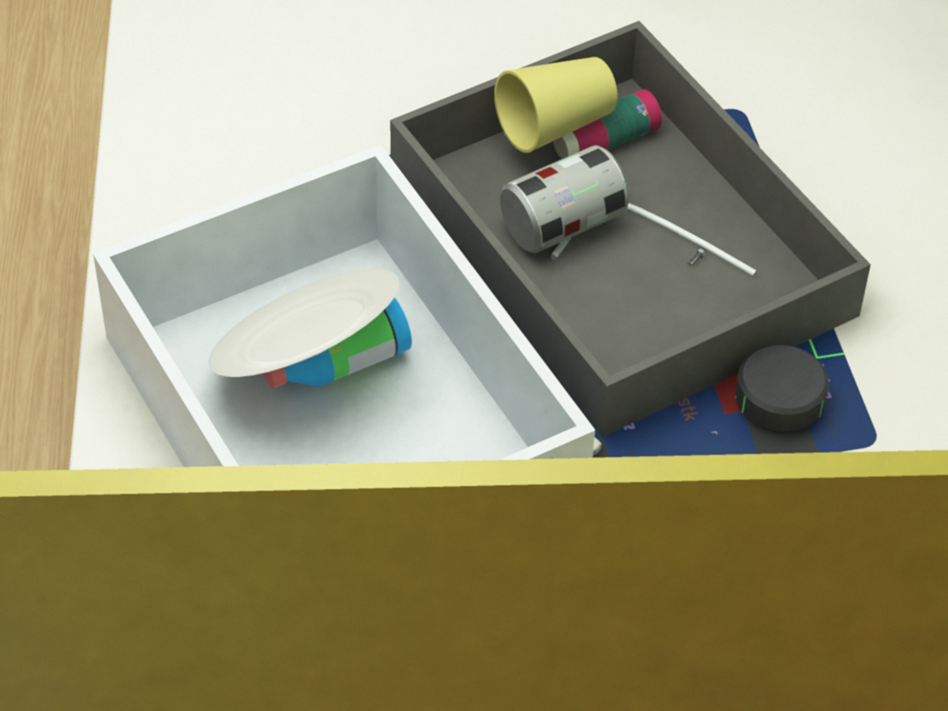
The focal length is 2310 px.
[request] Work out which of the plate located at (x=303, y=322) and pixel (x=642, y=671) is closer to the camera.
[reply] pixel (x=642, y=671)
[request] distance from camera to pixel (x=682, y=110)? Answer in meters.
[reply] about 2.39 metres
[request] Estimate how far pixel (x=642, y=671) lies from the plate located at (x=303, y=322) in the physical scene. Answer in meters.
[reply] about 0.64 metres
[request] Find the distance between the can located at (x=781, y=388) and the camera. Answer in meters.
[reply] about 2.15 metres
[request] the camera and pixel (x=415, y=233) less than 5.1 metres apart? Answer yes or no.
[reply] yes
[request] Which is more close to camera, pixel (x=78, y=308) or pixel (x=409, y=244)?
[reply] pixel (x=409, y=244)
